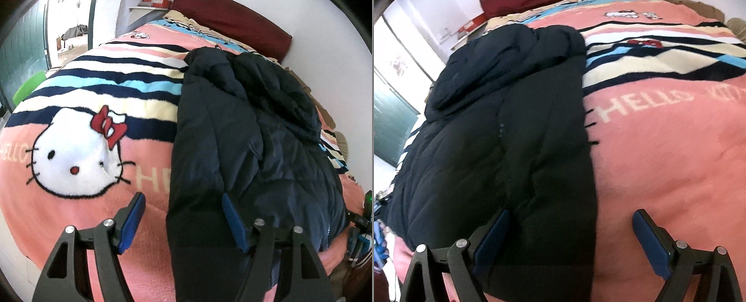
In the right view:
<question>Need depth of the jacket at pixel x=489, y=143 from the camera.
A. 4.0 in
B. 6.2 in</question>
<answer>B.</answer>
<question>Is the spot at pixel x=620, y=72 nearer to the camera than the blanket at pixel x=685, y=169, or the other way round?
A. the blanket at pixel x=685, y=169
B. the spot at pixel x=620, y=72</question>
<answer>A.</answer>
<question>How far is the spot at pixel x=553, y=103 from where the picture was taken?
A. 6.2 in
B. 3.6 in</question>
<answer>A.</answer>
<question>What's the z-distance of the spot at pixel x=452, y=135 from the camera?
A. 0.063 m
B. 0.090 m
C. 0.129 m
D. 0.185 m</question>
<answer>D.</answer>
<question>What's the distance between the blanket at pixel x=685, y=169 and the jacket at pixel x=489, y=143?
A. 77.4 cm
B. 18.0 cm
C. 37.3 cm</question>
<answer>B.</answer>
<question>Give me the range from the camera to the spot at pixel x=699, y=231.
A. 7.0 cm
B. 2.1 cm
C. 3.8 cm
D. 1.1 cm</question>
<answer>A.</answer>
